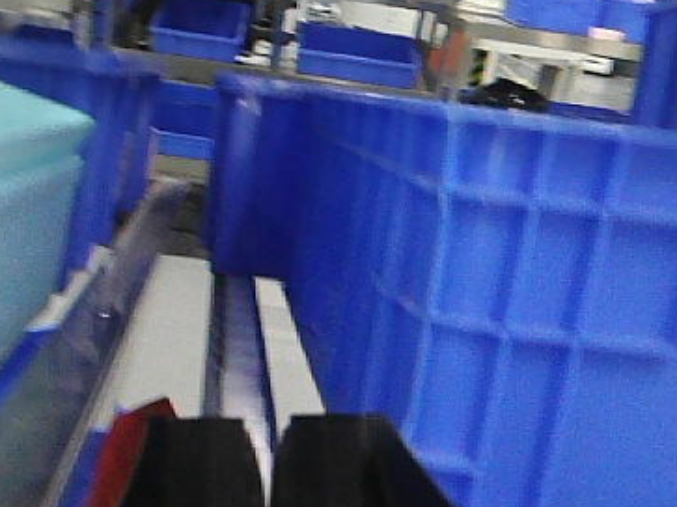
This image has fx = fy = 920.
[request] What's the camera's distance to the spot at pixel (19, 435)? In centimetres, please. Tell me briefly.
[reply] About 36.9 centimetres from the camera.
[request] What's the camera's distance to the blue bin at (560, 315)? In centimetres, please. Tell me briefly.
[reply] About 34.4 centimetres from the camera.
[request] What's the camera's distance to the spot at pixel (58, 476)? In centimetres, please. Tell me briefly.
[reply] About 37.1 centimetres from the camera.
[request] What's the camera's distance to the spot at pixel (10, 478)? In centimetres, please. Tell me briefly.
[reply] About 34.0 centimetres from the camera.
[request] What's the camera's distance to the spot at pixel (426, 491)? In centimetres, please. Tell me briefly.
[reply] About 9.7 centimetres from the camera.
